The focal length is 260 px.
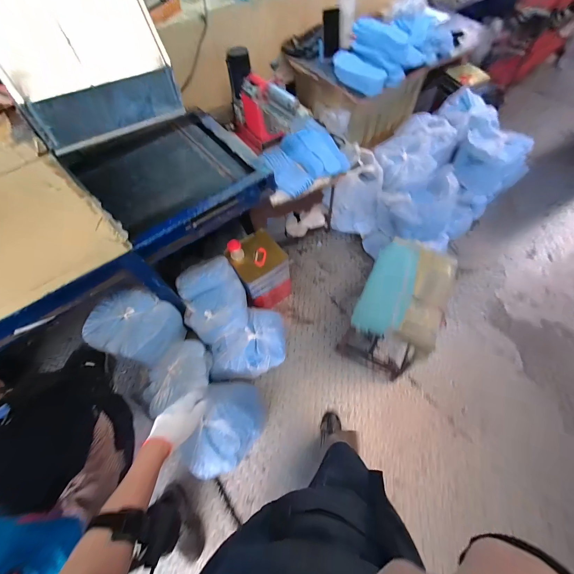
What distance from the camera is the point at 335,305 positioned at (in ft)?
4.803

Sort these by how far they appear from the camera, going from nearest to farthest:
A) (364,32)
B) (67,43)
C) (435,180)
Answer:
(67,43), (364,32), (435,180)

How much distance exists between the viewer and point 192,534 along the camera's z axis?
99.1cm

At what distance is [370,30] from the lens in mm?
1039

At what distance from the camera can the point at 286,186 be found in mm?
1030

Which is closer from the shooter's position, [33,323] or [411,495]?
[33,323]

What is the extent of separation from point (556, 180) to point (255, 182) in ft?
6.145

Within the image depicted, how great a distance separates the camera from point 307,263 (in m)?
1.593

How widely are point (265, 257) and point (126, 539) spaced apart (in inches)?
40.70

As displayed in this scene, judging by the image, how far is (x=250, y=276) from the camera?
1256 millimetres

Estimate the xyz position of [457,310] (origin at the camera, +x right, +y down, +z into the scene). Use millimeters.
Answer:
(901, 123, 1402)

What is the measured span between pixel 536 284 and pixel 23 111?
2.076 metres

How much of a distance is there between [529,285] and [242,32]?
1.881 m

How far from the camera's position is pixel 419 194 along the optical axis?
1.412 m

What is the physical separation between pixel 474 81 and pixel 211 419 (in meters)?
2.700

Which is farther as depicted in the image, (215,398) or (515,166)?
(515,166)

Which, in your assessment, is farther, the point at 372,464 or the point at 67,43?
the point at 372,464

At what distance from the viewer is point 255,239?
4.142 feet

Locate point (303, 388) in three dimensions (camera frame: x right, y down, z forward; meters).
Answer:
(0.077, 0.487, 1.265)

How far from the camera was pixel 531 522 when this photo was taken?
990 millimetres

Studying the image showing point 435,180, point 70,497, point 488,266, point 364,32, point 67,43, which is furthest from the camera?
point 488,266

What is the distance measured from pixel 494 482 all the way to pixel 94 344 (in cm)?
162.4

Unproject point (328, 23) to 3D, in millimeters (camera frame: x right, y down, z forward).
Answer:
(166, -1070, 1087)
